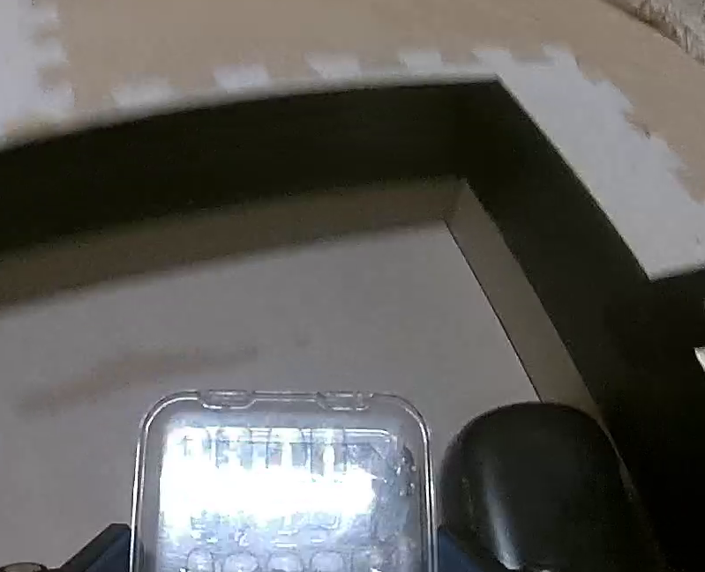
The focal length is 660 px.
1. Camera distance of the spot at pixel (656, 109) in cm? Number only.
35.2
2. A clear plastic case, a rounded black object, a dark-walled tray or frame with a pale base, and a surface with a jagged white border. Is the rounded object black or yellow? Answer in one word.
Black
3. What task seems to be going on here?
Possibly handling a clear plastic case
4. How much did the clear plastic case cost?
The photo can't show what the clear plastic case cost.
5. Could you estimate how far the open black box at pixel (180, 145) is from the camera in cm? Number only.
18.2
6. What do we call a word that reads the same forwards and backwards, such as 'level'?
A word that reads the same in both directions is called a palindrome.
